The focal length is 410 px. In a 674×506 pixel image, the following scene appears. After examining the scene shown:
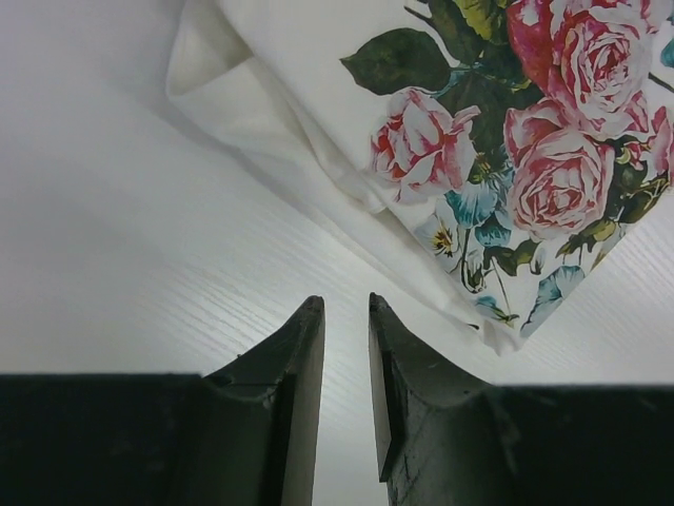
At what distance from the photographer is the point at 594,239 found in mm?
229

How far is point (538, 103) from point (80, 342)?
264 millimetres

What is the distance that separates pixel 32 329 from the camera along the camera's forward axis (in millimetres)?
208

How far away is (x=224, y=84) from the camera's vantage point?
7.50 inches

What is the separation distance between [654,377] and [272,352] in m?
0.329

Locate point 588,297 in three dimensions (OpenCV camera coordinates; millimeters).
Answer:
(160, 29, 265)

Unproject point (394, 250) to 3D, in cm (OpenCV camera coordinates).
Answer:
(2.9, -0.2, 23.0)

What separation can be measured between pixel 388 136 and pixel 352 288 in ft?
0.280

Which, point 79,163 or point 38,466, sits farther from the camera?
point 79,163

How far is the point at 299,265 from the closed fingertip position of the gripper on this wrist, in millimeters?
79

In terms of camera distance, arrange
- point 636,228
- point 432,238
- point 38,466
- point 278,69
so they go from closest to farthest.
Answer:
point 38,466
point 278,69
point 432,238
point 636,228

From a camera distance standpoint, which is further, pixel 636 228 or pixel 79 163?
pixel 636 228

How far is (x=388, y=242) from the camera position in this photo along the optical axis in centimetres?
22.8

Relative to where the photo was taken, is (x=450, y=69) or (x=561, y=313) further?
(x=561, y=313)

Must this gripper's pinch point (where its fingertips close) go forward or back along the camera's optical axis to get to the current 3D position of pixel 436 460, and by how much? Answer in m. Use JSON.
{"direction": "back", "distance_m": 0.102}

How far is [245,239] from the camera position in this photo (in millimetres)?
214

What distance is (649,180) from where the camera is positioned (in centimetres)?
22.4

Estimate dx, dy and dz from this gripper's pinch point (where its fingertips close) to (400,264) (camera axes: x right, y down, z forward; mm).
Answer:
(32, -13, 84)

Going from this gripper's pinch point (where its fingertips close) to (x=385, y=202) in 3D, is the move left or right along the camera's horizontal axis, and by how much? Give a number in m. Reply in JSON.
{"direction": "right", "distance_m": 0.021}

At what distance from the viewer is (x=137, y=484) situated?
29mm

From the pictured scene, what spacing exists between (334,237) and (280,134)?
60mm

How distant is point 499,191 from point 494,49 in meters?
0.067

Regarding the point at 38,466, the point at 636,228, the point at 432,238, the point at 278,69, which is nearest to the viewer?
the point at 38,466

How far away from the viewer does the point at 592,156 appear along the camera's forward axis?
8.39 inches

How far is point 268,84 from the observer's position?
19.4 cm

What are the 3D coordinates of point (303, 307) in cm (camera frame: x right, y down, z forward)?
(-1.2, 1.7, 12.9)

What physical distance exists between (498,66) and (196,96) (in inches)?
5.64
